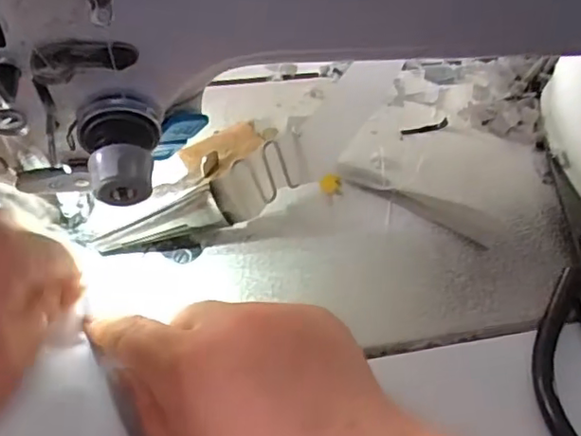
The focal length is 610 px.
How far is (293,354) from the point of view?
21.5cm

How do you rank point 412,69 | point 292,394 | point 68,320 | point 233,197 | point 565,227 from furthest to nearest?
point 412,69, point 565,227, point 233,197, point 68,320, point 292,394

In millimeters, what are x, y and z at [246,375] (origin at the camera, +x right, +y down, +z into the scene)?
(-15, 53, 206)

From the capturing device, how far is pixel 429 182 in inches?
13.37

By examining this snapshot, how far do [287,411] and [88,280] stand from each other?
13.1 cm

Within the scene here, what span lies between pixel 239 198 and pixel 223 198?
0.011 metres

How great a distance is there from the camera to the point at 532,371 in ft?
0.920

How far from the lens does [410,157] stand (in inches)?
13.77

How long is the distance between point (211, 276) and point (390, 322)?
0.293ft

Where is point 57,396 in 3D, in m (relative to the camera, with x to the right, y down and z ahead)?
(-0.083, 0.064, 0.217)

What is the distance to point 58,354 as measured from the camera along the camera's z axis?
241mm

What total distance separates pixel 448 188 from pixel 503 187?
3.2 centimetres

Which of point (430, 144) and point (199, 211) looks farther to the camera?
point (430, 144)

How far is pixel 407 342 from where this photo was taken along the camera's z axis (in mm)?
290

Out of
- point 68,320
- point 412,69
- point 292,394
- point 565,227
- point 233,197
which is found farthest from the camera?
point 412,69

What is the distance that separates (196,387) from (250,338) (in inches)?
0.96

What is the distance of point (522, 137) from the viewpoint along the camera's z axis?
0.361 meters

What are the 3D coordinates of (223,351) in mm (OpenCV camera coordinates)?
(-23, 46, 210)

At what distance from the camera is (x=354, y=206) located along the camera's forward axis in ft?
1.080

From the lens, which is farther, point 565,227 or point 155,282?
point 565,227

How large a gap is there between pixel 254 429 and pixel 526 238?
19.5cm

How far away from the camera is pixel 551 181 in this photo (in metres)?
0.344

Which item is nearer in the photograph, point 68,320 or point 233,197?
point 68,320
